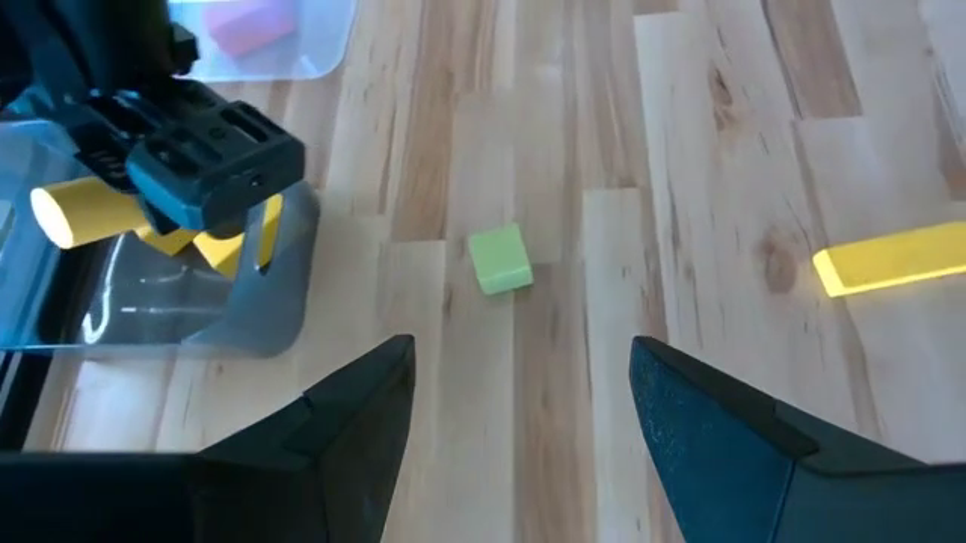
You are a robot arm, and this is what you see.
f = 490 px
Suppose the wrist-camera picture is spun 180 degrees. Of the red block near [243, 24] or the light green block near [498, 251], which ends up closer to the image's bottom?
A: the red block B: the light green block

A: the red block

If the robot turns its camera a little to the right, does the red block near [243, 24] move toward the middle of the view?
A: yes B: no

B: no

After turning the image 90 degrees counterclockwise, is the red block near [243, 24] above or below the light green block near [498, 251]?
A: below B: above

A: below

